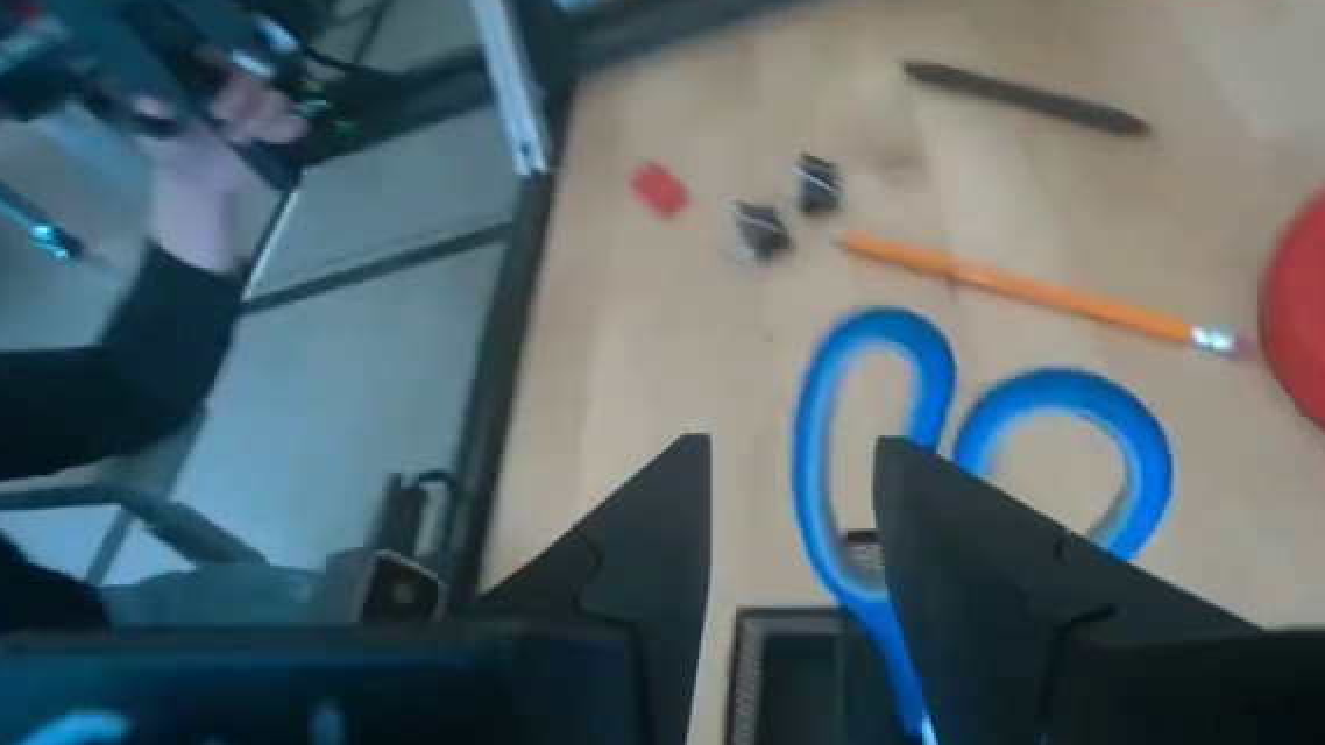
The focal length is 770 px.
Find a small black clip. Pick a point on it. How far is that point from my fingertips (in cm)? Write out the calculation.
Where the fingertips would meet: at (813, 484), depth ≈ 10.9 cm
Small black clip: at (816, 168), depth ≈ 41.3 cm
Ahead = object depth − fingertip depth = 41.3 − 10.9 = 30.4 cm
Right of the fingertips ≈ 3.1 cm
Down from the fingertips ≈ -11.9 cm
Distance = √(ahead² + right² + down²) = √(30.4² + 3.1² + (-11.9)²) = 32.8 cm
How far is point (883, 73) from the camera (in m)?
0.461
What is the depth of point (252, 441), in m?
1.706
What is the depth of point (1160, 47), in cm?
39.7
